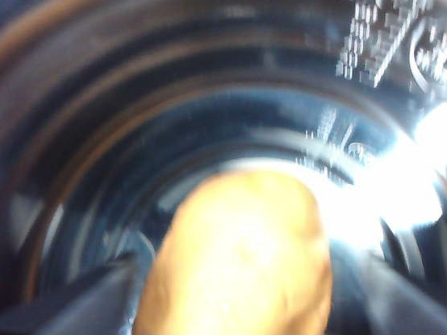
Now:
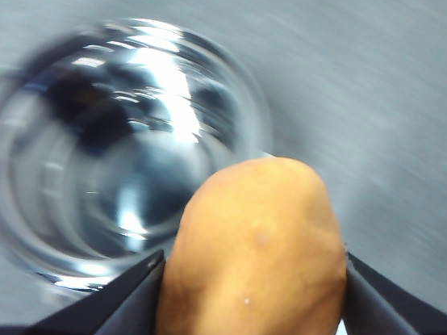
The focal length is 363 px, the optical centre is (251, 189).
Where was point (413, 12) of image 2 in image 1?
out of view
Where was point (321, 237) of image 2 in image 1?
moved
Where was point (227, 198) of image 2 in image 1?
moved
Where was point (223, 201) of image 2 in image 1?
moved
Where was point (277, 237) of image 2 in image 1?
moved
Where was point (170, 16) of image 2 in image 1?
out of view
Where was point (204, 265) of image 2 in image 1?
moved
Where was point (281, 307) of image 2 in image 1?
moved
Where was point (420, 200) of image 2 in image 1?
out of view
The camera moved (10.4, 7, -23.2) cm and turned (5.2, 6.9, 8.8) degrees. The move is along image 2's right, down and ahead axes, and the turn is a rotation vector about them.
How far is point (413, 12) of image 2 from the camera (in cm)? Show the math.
Same point in image 1: out of view, so can't triangulate
Estimated depth ≈ 50.8 cm
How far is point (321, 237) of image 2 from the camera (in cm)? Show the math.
Same point in image 1: it moved, so can't triangulate
Estimated depth ≈ 10.1 cm
